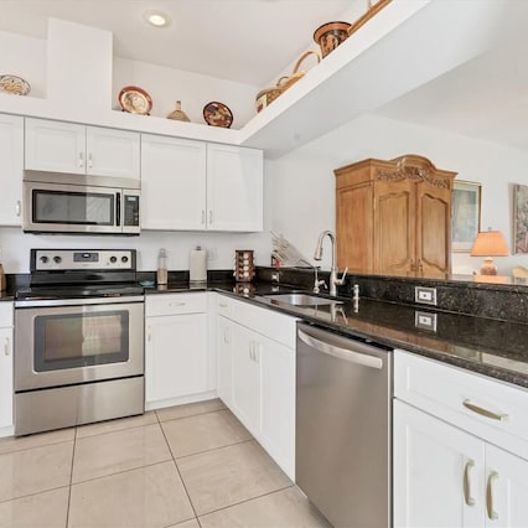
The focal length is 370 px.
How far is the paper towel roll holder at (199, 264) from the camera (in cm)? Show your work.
Endpoints: (198, 245), (198, 282)
True size ≈ 33.0 cm
Size in pixels = 282 - 245 = 37 px
Distance from the camera = focal length · true size / size in pixels = 370 · 33.0 / 37 = 330.0 cm
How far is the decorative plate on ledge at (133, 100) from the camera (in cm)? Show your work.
Endpoints: (117, 100), (152, 100)
True size ≈ 27.9 cm
Size in pixels = 152 - 117 = 35 px
Distance from the camera = focal length · true size / size in pixels = 370 · 27.9 / 35 = 294.9 cm
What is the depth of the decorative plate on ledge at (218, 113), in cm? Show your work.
Endpoints: (202, 115), (233, 115)
True size ≈ 27.7 cm
Size in pixels = 233 - 202 = 31 px
Distance from the camera = focal length · true size / size in pixels = 370 · 27.7 / 31 = 330.6 cm
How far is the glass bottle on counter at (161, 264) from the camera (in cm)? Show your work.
Endpoints: (162, 248), (161, 286)
True size ≈ 32.9 cm
Size in pixels = √((162 - 161)² + (286 - 248)²) = 38 px
Distance from the camera = focal length · true size / size in pixels = 370 · 32.9 / 38 = 320.3 cm
